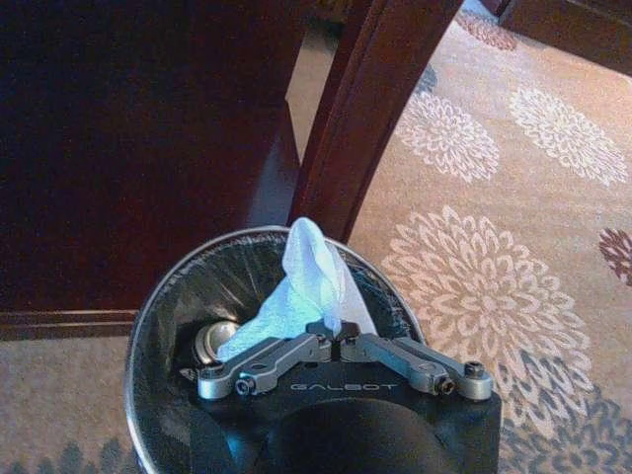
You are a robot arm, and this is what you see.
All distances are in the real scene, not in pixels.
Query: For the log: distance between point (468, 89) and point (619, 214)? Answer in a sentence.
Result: Between point (468, 89) and point (619, 214), the distance is 55.7 centimetres.
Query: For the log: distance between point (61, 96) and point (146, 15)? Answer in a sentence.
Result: Between point (61, 96) and point (146, 15), the distance is 17.7 centimetres.
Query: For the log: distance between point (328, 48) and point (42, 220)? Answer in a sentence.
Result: Between point (328, 48) and point (42, 220), the distance is 88.6 centimetres.
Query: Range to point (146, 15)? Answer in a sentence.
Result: The image puts point (146, 15) at a depth of 57.4 centimetres.
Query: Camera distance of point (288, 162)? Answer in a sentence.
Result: Point (288, 162) appears at a camera distance of 66.1 centimetres.
